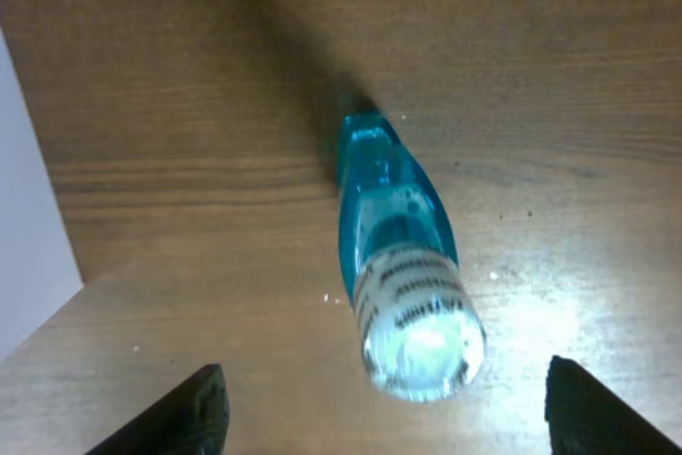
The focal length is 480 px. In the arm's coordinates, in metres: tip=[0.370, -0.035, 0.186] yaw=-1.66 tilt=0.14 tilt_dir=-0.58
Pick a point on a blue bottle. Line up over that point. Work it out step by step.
Blue bottle: pixel (411, 304)
Where the gripper would land: (361, 325)
Gap right in the image ≈ 0.011 m
Gap up in the image ≈ 0.007 m
Image right, in the arm's axes = (cos(yaw), sin(yaw)) = (cos(-1.66), sin(-1.66)) = (-0.089, -0.996)
Image up, in the arm's axes = (-sin(yaw), cos(yaw)) = (0.996, -0.089)
Move = gap right × image right + gap up × image up = 0.011 × (-0.089, -0.996) + 0.007 × (0.996, -0.089) = (0.006, -0.012) m
Goal = tip + move = (0.370, -0.035) + (0.006, -0.012) = (0.376, -0.047) m
Length of the move = √(0.006² + (-0.012)²) = 0.013 m
Lined up already (within 0.02 m)? 0.013 < 0.02, so yes
